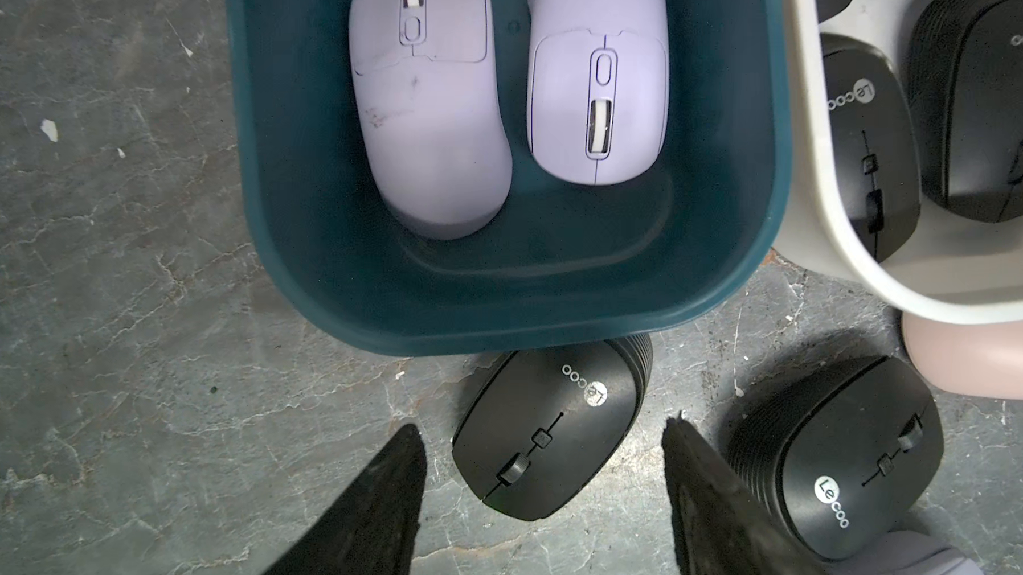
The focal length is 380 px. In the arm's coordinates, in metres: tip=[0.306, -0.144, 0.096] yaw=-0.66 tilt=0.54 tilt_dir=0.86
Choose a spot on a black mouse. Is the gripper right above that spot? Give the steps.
Black mouse: pixel (552, 415)
Where the gripper would land: (541, 383)
Error right in the image ≈ 0.004 m
Error up in the image ≈ -0.012 m
Image right, in the arm's axes = (cos(yaw), sin(yaw)) = (cos(-0.66), sin(-0.66)) = (0.790, -0.613)
Image up, in the arm's axes = (-sin(yaw), cos(yaw)) = (0.613, 0.790)
Move = error right × image right + error up × image up = 0.004 × (0.790, -0.613) + (-0.012) × (0.613, 0.790) = (-0.004, -0.012) m
Goal = tip + move = (0.306, -0.144) + (-0.004, -0.012) = (0.302, -0.156) m
Distance to move = √((-0.004)² + (-0.012)²) = 0.013 m
Lined up (within 0.02 m)? 0.013 < 0.02, so yes
